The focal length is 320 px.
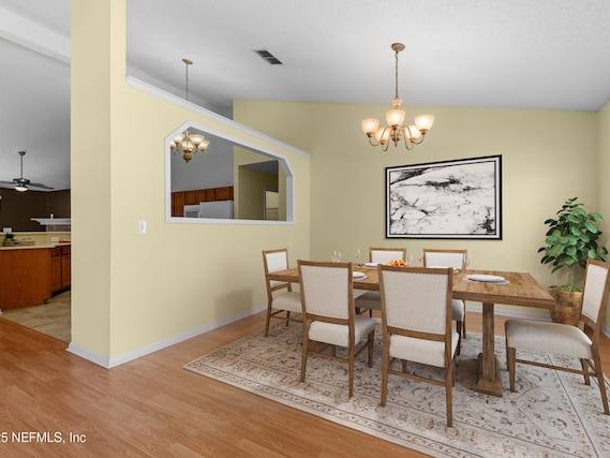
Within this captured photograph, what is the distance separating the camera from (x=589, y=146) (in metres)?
3.67

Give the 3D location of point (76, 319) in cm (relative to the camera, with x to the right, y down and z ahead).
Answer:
(-205, 81, 294)

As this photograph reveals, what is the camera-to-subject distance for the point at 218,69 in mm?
4442

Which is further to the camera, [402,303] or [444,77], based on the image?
[444,77]

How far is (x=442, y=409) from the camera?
6.54 feet

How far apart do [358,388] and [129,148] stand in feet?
8.76

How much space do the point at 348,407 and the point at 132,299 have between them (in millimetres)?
2020

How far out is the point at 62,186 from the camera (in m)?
10.4

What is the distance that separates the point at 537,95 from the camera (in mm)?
3447

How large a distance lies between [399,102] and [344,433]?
266 cm

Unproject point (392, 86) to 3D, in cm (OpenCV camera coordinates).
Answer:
(110, -177, 397)

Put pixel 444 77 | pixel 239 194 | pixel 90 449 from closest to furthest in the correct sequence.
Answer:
1. pixel 90 449
2. pixel 444 77
3. pixel 239 194

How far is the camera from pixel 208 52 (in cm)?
392

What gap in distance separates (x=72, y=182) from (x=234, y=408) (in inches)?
97.5

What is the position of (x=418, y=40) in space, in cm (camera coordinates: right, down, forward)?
(98, -162, 274)

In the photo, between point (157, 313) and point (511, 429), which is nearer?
point (511, 429)

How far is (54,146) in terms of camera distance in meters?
7.95

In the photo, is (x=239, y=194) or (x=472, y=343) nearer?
(x=472, y=343)

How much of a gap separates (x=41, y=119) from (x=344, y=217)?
6383 millimetres

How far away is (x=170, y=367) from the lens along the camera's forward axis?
2.64 metres

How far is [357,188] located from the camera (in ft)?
16.5

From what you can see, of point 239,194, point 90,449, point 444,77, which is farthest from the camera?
point 239,194

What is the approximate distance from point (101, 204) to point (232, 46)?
87.6 inches
